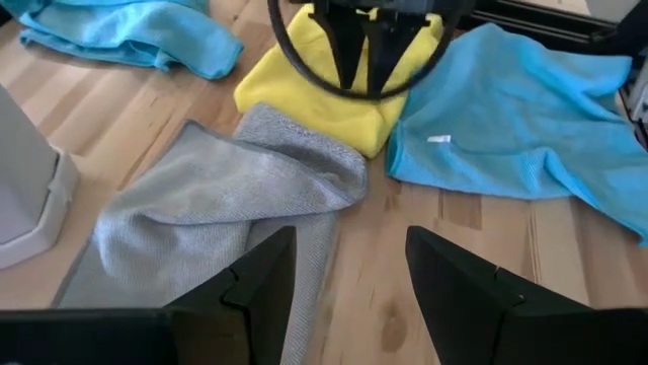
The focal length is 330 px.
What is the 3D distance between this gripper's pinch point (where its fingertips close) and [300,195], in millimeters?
159

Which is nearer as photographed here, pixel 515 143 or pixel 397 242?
pixel 397 242

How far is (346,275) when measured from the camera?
0.257 meters

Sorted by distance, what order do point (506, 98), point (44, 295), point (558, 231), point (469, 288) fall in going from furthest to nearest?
1. point (506, 98)
2. point (558, 231)
3. point (44, 295)
4. point (469, 288)

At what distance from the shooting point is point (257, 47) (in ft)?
1.294

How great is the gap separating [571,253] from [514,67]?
9.26 inches

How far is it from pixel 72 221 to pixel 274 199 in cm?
16.3

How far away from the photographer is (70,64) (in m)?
0.351

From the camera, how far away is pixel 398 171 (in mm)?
300

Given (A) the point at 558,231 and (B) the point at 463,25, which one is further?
(B) the point at 463,25

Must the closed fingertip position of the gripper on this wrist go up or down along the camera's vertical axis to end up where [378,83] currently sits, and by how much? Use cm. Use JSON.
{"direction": "up", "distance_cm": 10.5}

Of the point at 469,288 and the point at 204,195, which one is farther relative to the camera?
the point at 204,195

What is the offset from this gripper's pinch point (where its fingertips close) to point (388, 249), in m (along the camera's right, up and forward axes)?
(0.041, -0.034, 0.162)

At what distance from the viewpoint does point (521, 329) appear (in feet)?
0.178

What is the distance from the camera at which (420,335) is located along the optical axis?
0.238 m

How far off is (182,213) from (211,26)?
0.737ft

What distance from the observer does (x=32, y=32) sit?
13.86 inches

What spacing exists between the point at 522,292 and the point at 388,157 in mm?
255

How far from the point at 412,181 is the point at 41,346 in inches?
11.66

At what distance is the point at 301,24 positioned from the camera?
39.6 centimetres

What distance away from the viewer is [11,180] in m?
0.204

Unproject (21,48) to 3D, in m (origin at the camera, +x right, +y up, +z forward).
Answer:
(-0.334, 0.150, 0.356)

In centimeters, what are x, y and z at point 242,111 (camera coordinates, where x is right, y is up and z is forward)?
(-8.3, 7.3, 32.2)

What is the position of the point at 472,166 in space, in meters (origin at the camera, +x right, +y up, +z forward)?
(0.137, 0.017, 0.307)

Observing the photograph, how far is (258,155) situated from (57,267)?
0.558ft

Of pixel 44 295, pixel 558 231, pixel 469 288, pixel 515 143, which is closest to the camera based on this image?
pixel 469 288

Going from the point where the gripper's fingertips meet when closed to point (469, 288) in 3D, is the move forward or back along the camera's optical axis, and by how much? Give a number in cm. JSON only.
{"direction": "back", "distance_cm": 4.0}
